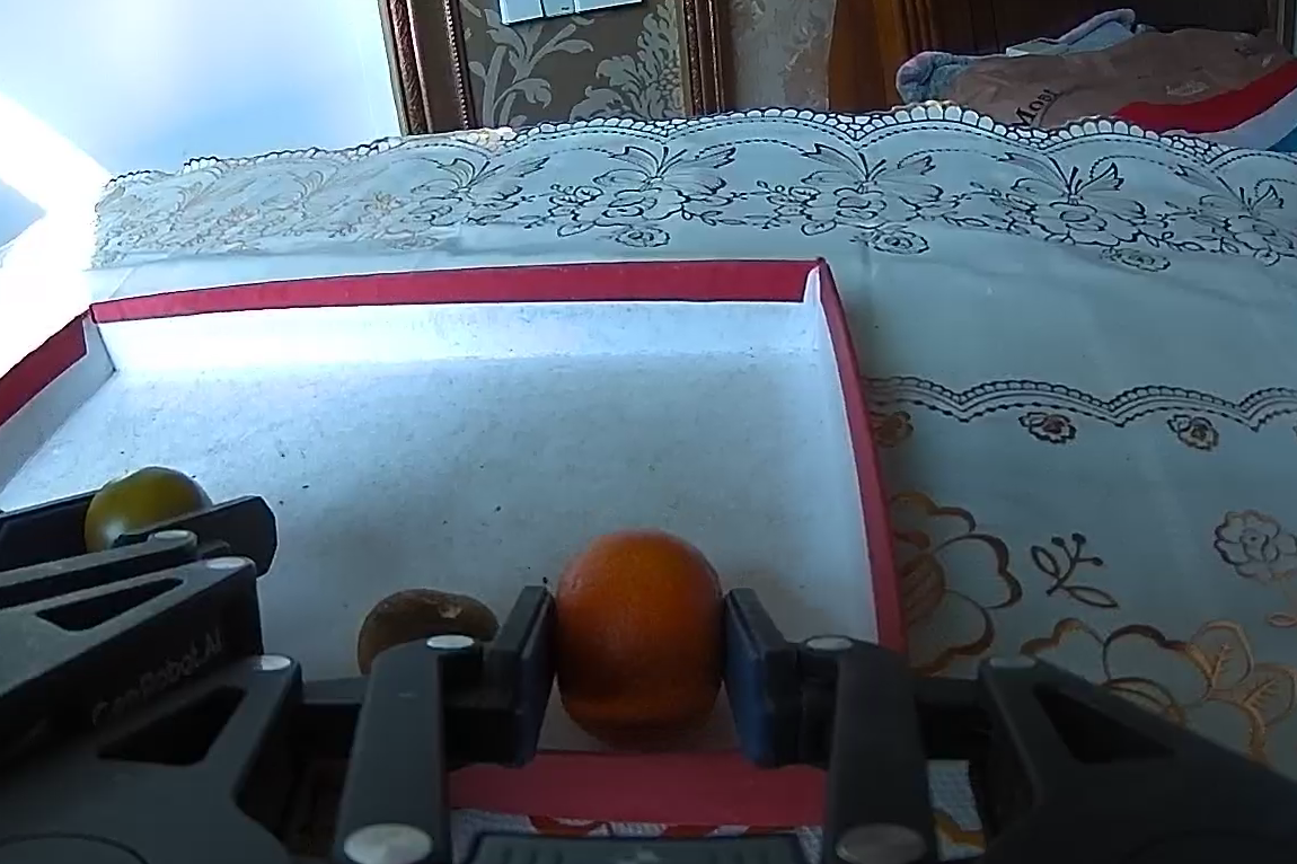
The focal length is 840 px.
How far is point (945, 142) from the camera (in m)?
0.48
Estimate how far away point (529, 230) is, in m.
0.42
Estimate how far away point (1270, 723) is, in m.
0.14
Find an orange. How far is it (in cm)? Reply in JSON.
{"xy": [640, 643], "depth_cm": 12.4}
